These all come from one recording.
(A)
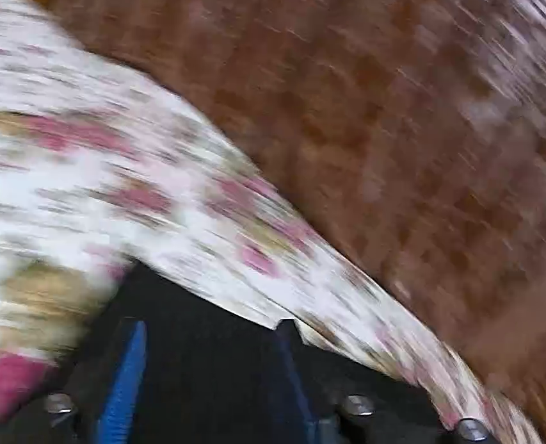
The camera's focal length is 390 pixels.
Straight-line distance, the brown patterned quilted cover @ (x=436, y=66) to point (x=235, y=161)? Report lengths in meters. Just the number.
0.359

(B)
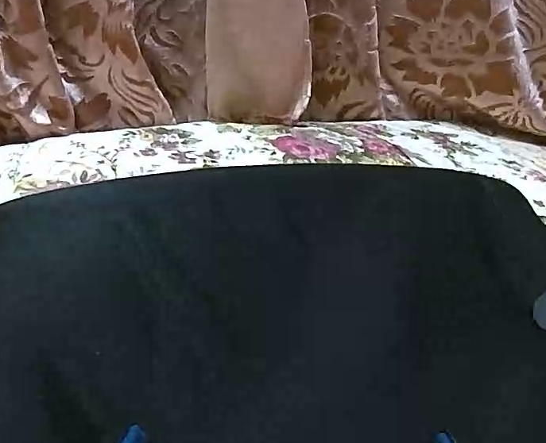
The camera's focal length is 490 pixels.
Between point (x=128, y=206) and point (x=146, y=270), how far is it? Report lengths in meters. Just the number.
0.035

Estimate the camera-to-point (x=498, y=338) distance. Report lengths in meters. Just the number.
0.159

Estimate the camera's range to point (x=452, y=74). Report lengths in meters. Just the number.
0.636

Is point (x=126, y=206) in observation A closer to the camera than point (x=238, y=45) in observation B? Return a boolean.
True

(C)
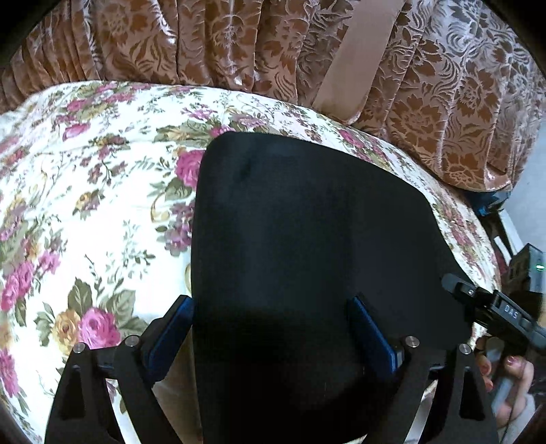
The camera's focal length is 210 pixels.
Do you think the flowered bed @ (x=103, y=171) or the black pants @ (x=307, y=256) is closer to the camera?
black pants

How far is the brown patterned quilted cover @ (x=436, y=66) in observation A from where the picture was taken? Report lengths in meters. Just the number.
0.529

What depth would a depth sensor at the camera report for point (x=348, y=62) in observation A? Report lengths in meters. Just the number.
0.567

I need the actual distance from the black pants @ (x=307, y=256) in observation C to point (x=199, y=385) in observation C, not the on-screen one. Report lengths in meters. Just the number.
0.097

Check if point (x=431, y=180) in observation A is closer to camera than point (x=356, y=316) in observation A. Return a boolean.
False

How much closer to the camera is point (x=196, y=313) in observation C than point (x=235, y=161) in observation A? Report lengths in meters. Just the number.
0.525

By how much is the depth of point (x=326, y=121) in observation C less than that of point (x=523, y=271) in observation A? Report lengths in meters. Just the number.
0.195

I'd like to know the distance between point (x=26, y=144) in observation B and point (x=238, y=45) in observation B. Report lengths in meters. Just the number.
0.242

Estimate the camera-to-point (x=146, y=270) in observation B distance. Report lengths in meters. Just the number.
0.158

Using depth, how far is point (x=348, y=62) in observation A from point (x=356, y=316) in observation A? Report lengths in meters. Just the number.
0.373

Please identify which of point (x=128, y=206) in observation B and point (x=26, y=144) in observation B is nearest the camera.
point (x=128, y=206) in observation B

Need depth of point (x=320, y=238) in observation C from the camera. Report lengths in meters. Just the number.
0.133

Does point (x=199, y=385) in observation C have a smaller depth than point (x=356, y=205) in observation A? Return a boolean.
True

